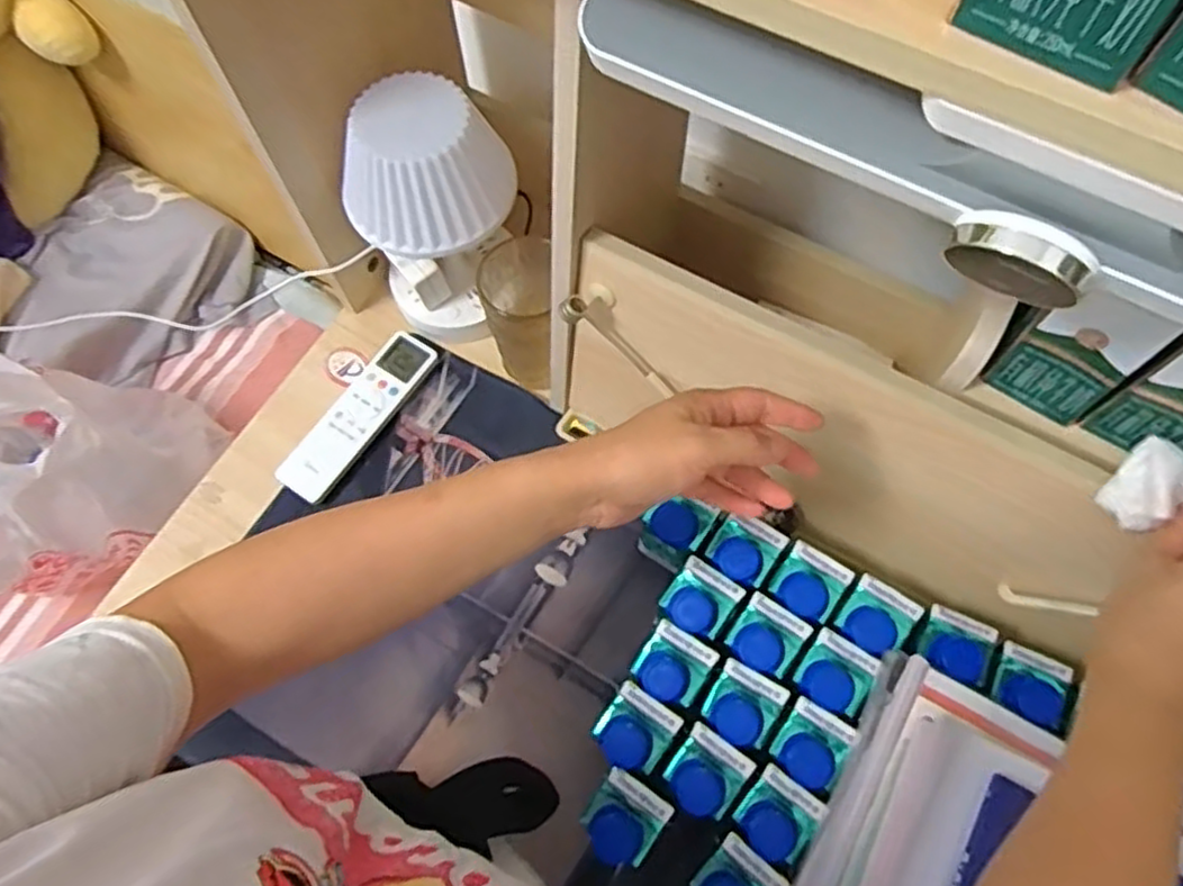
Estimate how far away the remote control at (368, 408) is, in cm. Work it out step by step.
Edge pixels: (424, 339), (293, 492)
True span parallel to the image plane ~ 18.2 cm
Span in the image = sqrt((424 - 293)**2 + (492 - 339)**2) = 201 px
Focal length ~ 780 px
Distance = focal length * true span / span in the image = 780 * 18.2 / 201 = 70.6 cm
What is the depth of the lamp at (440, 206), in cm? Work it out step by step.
Edge pixels: (441, 74), (422, 332)
True span parallel to the image plane ~ 22.0 cm
Span in the image = sqrt((441 - 422)**2 + (332 - 74)**2) = 259 px
Distance = focal length * true span / span in the image = 780 * 22.0 / 259 = 66.3 cm
